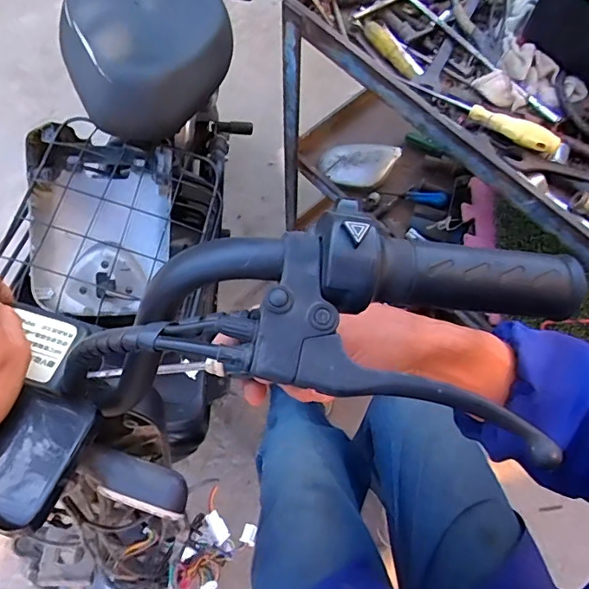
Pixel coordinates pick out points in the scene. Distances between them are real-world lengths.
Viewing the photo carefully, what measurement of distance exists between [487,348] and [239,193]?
3.467ft

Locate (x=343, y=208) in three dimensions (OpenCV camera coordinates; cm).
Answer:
(2.4, -4.3, 24.5)

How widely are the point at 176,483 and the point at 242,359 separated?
14.6cm

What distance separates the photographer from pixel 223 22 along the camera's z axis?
702mm

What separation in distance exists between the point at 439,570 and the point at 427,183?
2.133 feet

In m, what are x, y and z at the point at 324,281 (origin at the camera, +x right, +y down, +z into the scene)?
(0.015, -0.006, 0.241)

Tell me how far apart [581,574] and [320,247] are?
3.506ft

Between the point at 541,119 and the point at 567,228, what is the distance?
146mm

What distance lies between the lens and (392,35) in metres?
0.65

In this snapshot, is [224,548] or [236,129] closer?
[224,548]

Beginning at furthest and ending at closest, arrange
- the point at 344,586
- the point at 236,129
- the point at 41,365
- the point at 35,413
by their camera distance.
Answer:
the point at 236,129
the point at 344,586
the point at 41,365
the point at 35,413

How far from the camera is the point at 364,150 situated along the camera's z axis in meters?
0.91

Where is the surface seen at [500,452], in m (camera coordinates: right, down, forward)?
(0.163, 0.125, 0.389)

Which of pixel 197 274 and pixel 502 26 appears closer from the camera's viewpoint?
pixel 197 274

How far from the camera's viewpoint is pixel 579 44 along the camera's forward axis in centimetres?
58.0

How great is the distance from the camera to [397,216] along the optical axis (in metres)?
0.91

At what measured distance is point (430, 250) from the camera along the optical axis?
255mm

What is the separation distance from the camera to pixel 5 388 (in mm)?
295

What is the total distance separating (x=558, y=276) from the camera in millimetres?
260

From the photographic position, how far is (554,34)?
0.59m

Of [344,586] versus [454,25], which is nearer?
[344,586]

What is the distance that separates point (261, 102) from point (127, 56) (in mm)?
880

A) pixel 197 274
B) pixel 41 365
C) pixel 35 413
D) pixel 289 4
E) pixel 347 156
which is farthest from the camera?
pixel 347 156
